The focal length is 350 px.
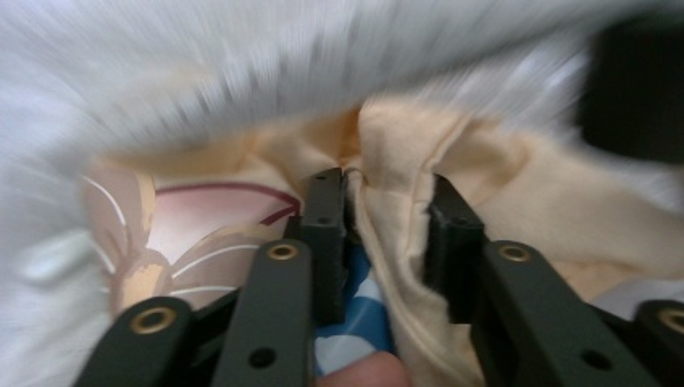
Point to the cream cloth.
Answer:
(502, 194)

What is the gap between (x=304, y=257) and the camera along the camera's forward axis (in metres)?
0.070

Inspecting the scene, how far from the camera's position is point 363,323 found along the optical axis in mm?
82

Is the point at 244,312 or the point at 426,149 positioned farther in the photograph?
the point at 426,149

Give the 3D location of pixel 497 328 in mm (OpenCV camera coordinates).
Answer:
(32, 28, 71)

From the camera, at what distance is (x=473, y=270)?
0.248 feet

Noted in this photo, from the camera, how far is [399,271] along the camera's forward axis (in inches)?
3.27

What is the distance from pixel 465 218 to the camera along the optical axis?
3.12 inches

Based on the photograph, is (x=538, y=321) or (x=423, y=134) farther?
(x=423, y=134)

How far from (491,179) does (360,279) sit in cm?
5.6

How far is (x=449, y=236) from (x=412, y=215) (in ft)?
0.044

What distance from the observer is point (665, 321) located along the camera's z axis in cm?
5.6

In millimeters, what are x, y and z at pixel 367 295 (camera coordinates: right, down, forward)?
(6, 25, 84)

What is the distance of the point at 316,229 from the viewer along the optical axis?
7.8 centimetres

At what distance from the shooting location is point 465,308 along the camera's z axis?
0.264 ft

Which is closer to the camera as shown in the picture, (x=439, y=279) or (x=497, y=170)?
(x=439, y=279)

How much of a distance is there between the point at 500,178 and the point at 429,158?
3.0 centimetres
